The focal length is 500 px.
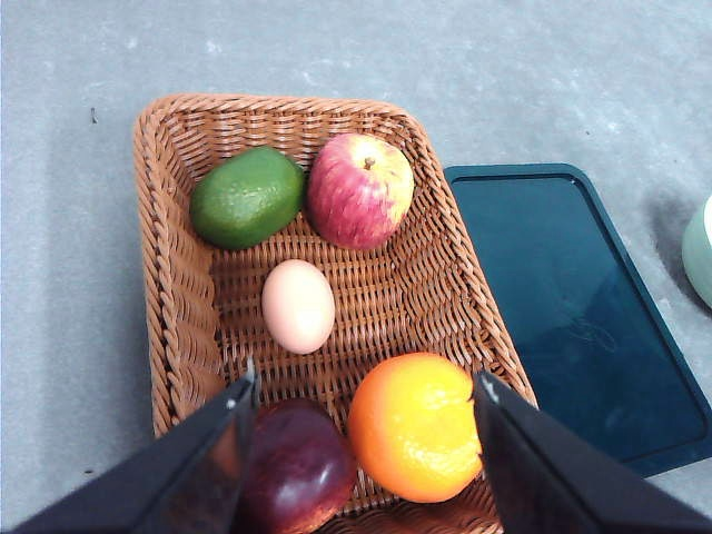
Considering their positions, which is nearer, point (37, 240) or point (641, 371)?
point (37, 240)

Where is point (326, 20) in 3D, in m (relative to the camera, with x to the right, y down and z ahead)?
(-0.045, -0.251, 0.518)

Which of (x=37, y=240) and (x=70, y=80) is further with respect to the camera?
(x=70, y=80)

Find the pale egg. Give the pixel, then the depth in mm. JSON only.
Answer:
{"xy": [298, 306], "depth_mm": 296}

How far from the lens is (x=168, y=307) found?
25.7cm

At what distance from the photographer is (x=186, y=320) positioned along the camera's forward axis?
270 millimetres

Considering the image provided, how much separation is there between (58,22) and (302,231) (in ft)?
0.919

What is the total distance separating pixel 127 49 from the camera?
1.394 ft

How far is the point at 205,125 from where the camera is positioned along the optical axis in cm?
34.0

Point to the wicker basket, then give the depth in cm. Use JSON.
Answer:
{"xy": [178, 334], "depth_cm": 25.4}

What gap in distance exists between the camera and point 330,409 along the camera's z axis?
310 mm

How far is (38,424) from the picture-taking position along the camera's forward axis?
27.4cm

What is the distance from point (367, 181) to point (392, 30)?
30.2 cm

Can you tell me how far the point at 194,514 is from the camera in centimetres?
8.8

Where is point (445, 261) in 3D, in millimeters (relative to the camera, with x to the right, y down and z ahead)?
(50, -3, 338)

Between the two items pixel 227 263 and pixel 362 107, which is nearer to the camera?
pixel 227 263

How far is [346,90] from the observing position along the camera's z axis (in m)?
0.474

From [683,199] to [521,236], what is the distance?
221 mm

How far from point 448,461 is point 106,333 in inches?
8.41
